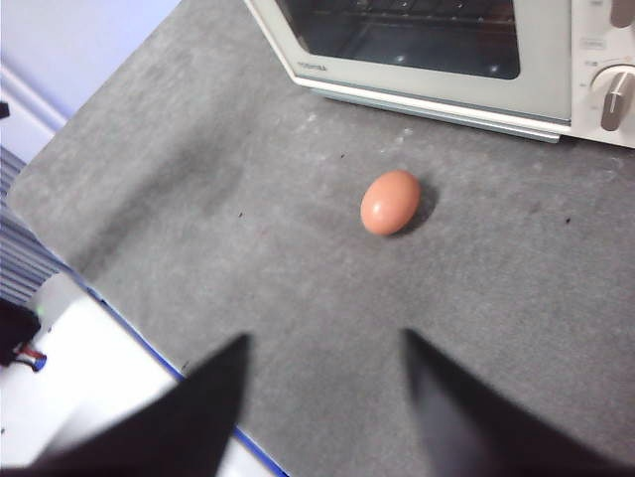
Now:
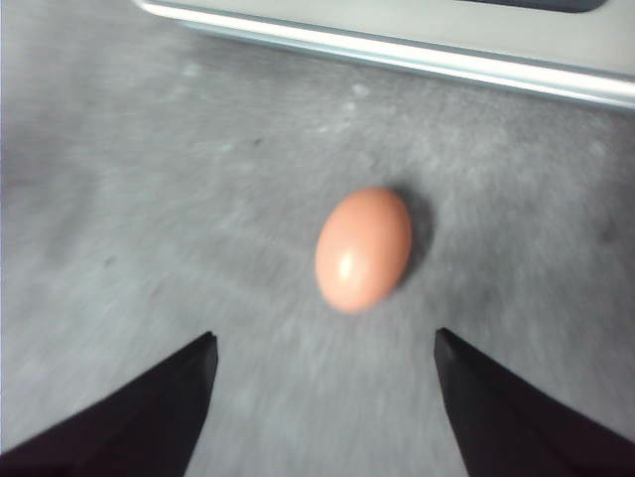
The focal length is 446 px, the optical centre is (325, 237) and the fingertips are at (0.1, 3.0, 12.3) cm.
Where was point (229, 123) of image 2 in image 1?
[327, 145]
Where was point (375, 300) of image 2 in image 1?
[391, 230]
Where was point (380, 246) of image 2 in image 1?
[397, 196]
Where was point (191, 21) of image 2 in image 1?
[318, 88]
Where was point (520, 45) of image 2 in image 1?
[482, 99]
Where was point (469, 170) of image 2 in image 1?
[462, 174]
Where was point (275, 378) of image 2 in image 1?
[325, 277]
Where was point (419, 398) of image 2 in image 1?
[408, 289]
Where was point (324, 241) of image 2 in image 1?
[366, 197]
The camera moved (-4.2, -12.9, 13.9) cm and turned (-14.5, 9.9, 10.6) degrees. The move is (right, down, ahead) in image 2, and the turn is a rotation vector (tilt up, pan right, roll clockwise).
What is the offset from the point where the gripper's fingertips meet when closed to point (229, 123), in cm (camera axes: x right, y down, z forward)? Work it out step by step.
In image 1: (327, 145)
Lens distortion: small
Without the rotation = (327, 145) rotated by (14.5, -9.9, -10.6) degrees = (216, 24)
Shift in y = 24 − 123 = -99 px
Pixels from centre = 24 − 237 = -213 px
Depth = (focal length × move down − pixels from centre × move ahead) ÷ shift = (446 × (-12.9) − (-213) × 13.9) ÷ (-99) = (-5753.4 − (-2960.7)) ÷ (-99) = -2792.7 ÷ (-99) = 28.2 cm
Right of the camera = (x − centre x) × depth ÷ focal length = (229 − 325) × 28.2 ÷ 446 = -6.1 cm
Down from the camera = (y − centre y) × depth ÷ focal length = (123 − 237) × 28.2 ÷ 446 = -7.2 cm
From the fingertips = (right, down, depth) − fingertips = (-6.1, -7.2, 28.2) − (0.1, 3.0, 12.3) = (-6.2, -10.2, 15.9) cm
Is that point where the fingertips would close? no
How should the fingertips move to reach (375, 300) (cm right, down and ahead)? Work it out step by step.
In image 1: (391, 230)
Lens distortion: small
Without the rotation = (391, 230) rotated by (14.5, -9.9, -10.6) degrees = (301, 110)
Shift in y = 110 − 300 = -190 px
Pixels from centre = 110 − 237 = -127 px
Depth = (focal length × move down − pixels from centre × move ahead) ÷ shift = (446 × (-12.9) − (-127) × 13.9) ÷ (-190) = (-5753.4 − (-1765.3)) ÷ (-190) = -3988.1 ÷ (-190) = 21.0 cm
Right of the camera = (x − centre x) × depth ÷ focal length = (375 − 325) × 21.0 ÷ 446 = 2.4 cm
Down from the camera = (y − centre y) × depth ÷ focal length = (300 − 237) × 21.0 ÷ 446 = 3.0 cm
From the fingertips = (right, down, depth) − fingertips = (2.4, 3.0, 21.0) − (0.1, 3.0, 12.3) = (2.3, 0.0, 8.7) cm
Is that point where the fingertips would close? no
